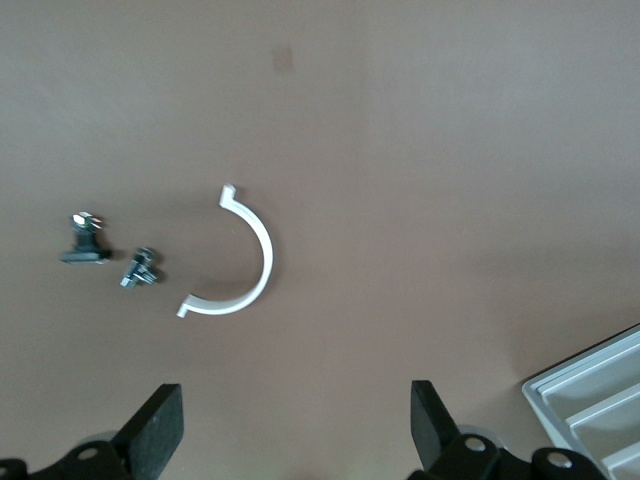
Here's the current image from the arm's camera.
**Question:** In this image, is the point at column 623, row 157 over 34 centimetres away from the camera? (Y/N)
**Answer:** Y.

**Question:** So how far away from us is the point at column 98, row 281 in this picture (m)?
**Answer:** 0.539 metres.

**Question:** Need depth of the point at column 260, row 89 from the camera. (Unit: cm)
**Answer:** 46.5 centimetres.

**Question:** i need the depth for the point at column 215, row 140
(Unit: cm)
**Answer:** 48.2 centimetres.

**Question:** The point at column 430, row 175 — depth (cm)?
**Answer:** 49.1 centimetres.

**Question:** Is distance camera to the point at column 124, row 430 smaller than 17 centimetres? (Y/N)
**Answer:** Y.

